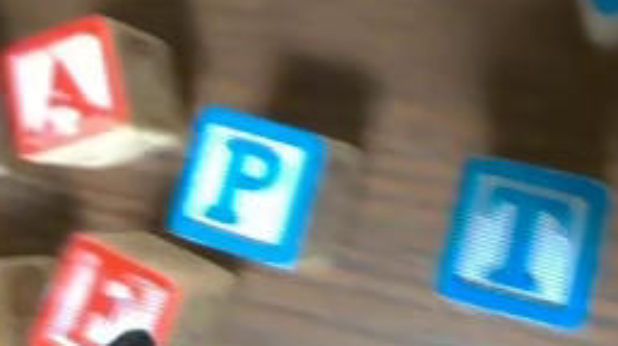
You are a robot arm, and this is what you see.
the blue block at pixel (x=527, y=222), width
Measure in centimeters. around 3.0 cm
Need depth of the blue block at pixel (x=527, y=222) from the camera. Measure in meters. around 0.158 m
